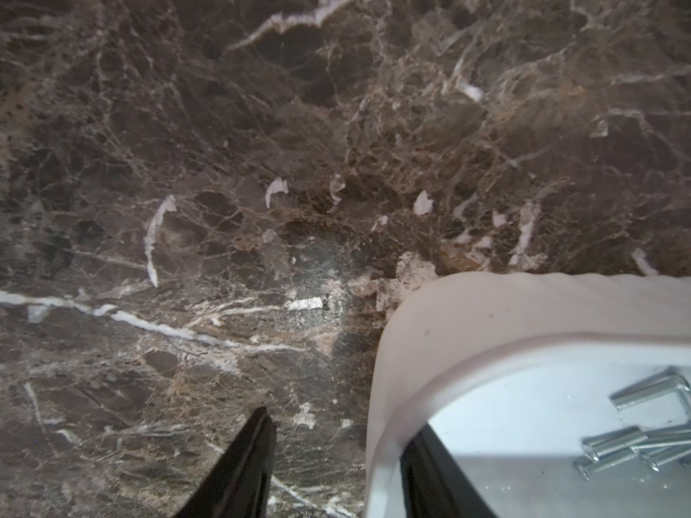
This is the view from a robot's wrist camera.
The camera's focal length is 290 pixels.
Query: I want to know how far the spot at x=36, y=367 is from the camera. (in cm)
Result: 14.3
Query: What's the depth to the spot at x=645, y=102 in cm?
Result: 11.2
Query: Which is nearer in depth, the spot at x=541, y=254 or the spot at x=94, y=134?
Result: spot at x=94, y=134
Query: distance from camera to the spot at x=588, y=454 in cm?
Result: 17.9
Query: Checking: how far is the spot at x=103, y=170 from my camera right now in cm?
Result: 11.1
Query: camera to the spot at x=430, y=239 distance pls
(in cm)
Result: 12.8
Query: The spot at x=645, y=102 and the spot at x=94, y=134: distance in cm?
Result: 20.7
